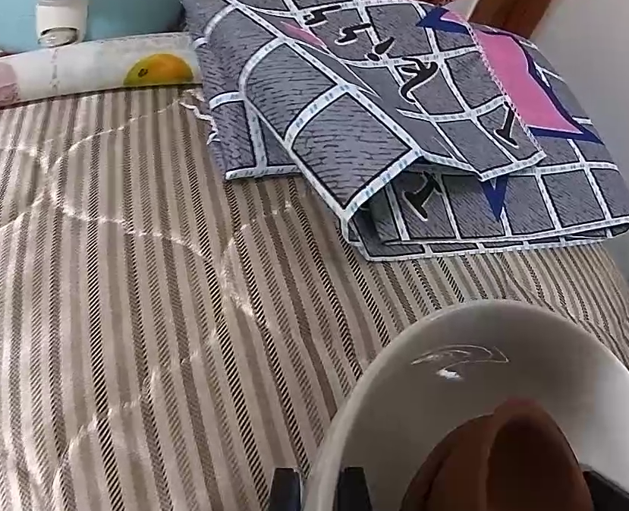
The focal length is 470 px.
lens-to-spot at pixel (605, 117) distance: 40 cm
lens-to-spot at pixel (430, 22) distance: 26 cm
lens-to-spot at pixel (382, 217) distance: 21 cm
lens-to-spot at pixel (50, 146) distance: 21 cm
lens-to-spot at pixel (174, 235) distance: 19 cm
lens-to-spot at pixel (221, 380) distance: 16 cm
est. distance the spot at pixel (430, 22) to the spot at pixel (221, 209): 18 cm
